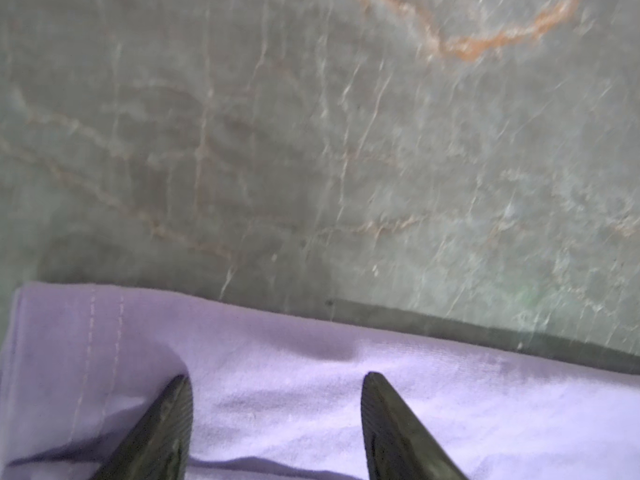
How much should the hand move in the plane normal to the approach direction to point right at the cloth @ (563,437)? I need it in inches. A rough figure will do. Right 6 inches / down 3 inches
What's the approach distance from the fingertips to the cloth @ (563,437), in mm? 31 millimeters
